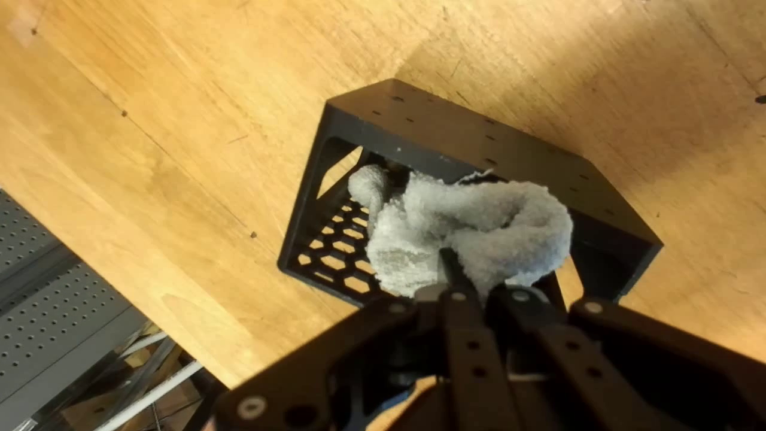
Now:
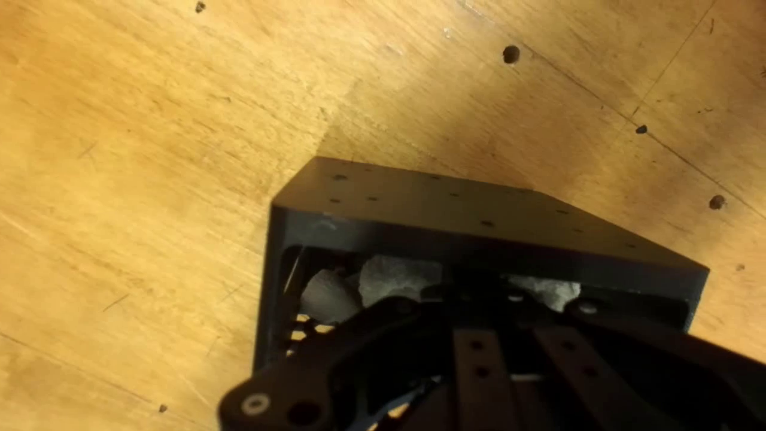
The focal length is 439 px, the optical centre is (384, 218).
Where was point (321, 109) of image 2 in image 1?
[443, 8]
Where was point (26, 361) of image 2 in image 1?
[166, 167]
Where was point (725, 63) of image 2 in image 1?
out of view
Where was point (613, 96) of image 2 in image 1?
[742, 56]
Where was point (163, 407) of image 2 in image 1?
[253, 234]
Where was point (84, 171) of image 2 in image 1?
[237, 22]
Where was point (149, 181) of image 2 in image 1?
[284, 42]
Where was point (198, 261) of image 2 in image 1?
[307, 122]
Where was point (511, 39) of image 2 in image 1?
out of view
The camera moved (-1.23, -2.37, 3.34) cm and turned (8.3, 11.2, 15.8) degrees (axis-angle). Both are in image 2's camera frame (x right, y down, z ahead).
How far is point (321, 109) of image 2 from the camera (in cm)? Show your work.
Match in image 1: (443, 8)
Lens distortion: small
Corrected for the turn = (443, 8) rotated by (-8.3, -11.2, -15.8) degrees = (309, 84)
Shift in y = 84 - 109 = -25 px
Pixels from centre = 84 - 218 = -134 px
Depth = (focal length × move down - pixels from centre × move ahead) / shift = (439 × (-2.37) - (-134) × 3.34) / (-25) = (-1040.43 - (-447.56)) / (-25) = -592.87 / (-25) = 23.7 cm
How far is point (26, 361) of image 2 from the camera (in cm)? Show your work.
Match in image 1: (166, 167)
Lens distortion: small
Corrected for the turn = (166, 167) rotated by (-8.3, -11.2, -15.8) degrees = (48, 310)
Shift in y = 310 - 361 = -51 px
Pixels from centre = 310 - 218 = 92 px
Depth = (focal length × move down - pixels from centre × move ahead) / shift = (439 × (-2.37) - 92 × 3.34) / (-51) = (-1040.43 - 307.28) / (-51) = -1347.71 / (-51) = 26.4 cm
